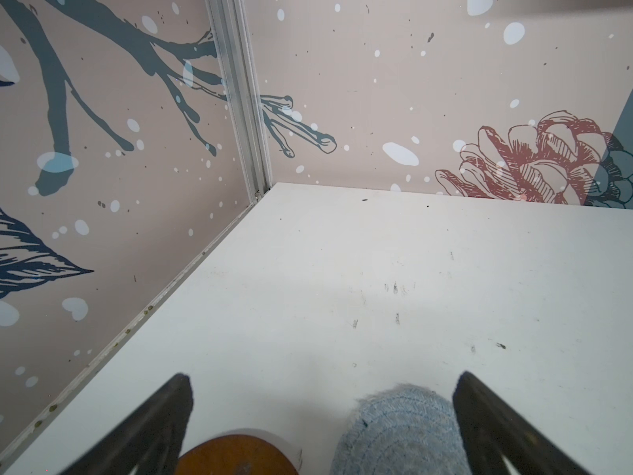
how much do i slide the jaws over and up or down so they're lined up on the brown disc seen at (235, 454)
1. right: 5 centimeters / up: 10 centimeters
2. left: 5 centimeters / down: 10 centimeters
3. left: 5 centimeters / up: 10 centimeters
4. right: 5 centimeters / down: 10 centimeters
2
how much sideways and how much vertical for the gripper to target the grey-blue round seen at (398, 432)
1. left: 5 centimeters / down: 10 centimeters
2. right: 5 centimeters / down: 10 centimeters
3. left: 5 centimeters / up: 10 centimeters
4. right: 5 centimeters / up: 10 centimeters
2
How much further along its pointing direction must the tool tip go to reach the level of the brown disc seen at (235, 454)?
1. 6 centimeters
2. 3 centimeters
2
Depth of the grey-blue round seen at (398, 432) from the viewer?
1. 30 centimeters
2. 18 centimeters
2
